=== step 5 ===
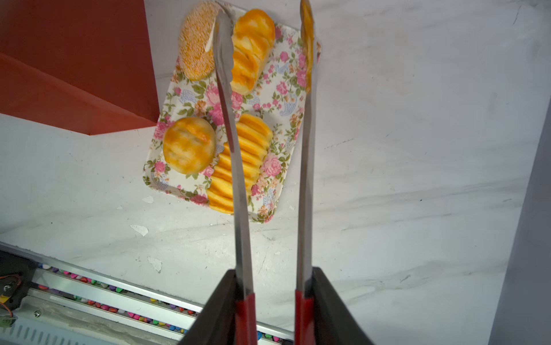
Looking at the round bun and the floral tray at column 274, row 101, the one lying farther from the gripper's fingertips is the floral tray.
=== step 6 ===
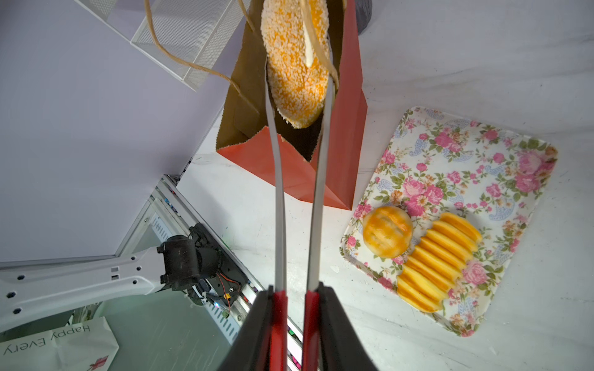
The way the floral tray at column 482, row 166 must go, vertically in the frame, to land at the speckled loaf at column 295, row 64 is up.
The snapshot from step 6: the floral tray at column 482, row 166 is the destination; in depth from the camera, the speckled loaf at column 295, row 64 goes farther
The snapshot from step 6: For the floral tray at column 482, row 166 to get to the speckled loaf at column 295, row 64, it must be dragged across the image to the left.
